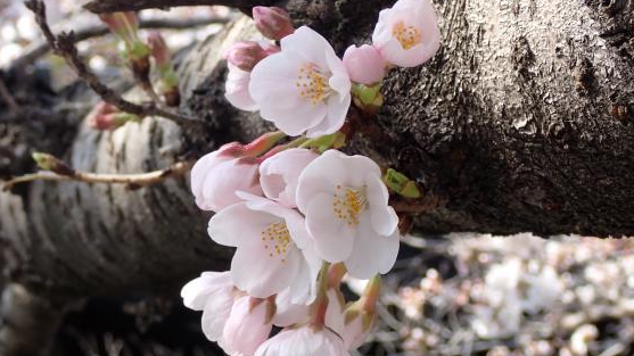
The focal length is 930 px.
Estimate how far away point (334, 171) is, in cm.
24.8
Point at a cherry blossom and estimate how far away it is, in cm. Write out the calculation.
Location: (350, 213)
Endpoints: (321, 155), (378, 272)
Apparent span = sqrt((378 - 321)**2 + (272 - 155)**2) = 130 px
Physical span ~ 3.6 cm
Depth = focal length * physical span / apparent span = 930 * 3.6 / 130 = 25.8 cm
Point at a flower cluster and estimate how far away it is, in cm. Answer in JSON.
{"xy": [305, 199], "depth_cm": 24.4}
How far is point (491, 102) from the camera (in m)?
0.271
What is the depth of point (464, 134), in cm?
28.0
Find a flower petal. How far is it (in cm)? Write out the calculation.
Location: (328, 230)
Endpoints: (314, 197), (342, 261)
Apparent span = sqrt((342 - 314)**2 + (261 - 197)**2) = 70 px
Physical span ~ 1.8 cm
Depth = focal length * physical span / apparent span = 930 * 1.8 / 70 = 23.9 cm
